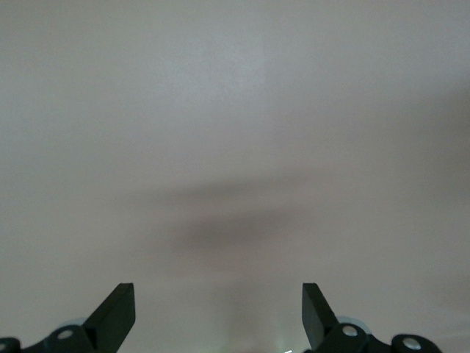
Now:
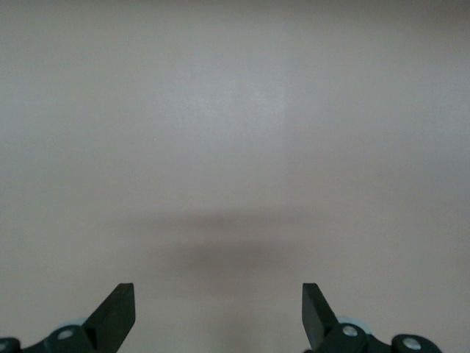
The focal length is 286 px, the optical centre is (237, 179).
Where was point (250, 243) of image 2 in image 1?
[243, 215]
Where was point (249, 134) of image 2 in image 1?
[227, 97]
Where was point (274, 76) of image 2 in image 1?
[248, 26]
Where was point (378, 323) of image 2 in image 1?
[385, 281]
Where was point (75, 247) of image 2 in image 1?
[60, 240]
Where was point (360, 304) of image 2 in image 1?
[365, 264]
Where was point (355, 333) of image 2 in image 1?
on the gripper
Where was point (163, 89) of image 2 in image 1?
[124, 56]
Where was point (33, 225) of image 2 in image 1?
[11, 222]
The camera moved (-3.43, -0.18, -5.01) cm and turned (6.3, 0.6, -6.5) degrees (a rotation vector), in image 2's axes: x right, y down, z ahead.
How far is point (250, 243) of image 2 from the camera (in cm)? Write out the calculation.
In image 1: (243, 215)
Lens distortion: small
Without the rotation = (243, 215) rotated by (-6.3, -0.6, 6.5) degrees = (234, 248)
Disparity in x = 234 − 250 = -16 px
Pixels from centre = 234 − 237 = -3 px
Depth = (focal length × move right − pixels from centre × move ahead) ÷ disparity = (286 × (-3.43) − (-3) × (-5.01)) ÷ (-16) = (-980.98 − 15.03) ÷ (-16) = -996.01 ÷ (-16) = 62.3 cm
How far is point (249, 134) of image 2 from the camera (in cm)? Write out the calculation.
In image 1: (227, 97)
Lens distortion: small
Without the rotation = (227, 97) rotated by (-6.3, -0.6, 6.5) degrees = (232, 129)
Disparity in x = 232 − 249 = -17 px
Pixels from centre = 232 − 237 = -5 px
Depth = (focal length × move right − pixels from centre × move ahead) ÷ disparity = (286 × (-3.43) − (-5) × (-5.01)) ÷ (-17) = (-980.98 − 25.05) ÷ (-17) = -1006.03 ÷ (-17) = 59.2 cm
